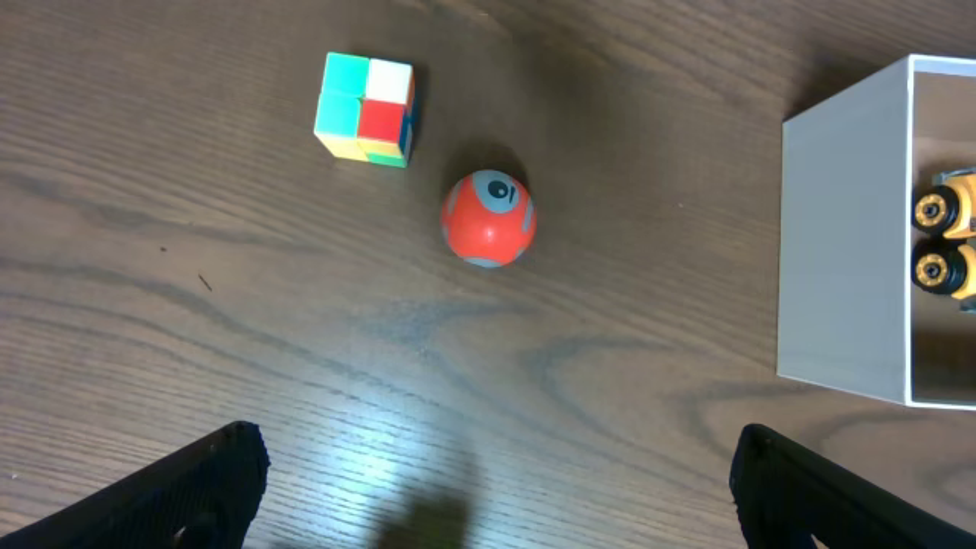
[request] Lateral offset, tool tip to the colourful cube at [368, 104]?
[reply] left 2.8 in
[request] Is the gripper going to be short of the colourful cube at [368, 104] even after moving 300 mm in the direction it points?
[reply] no
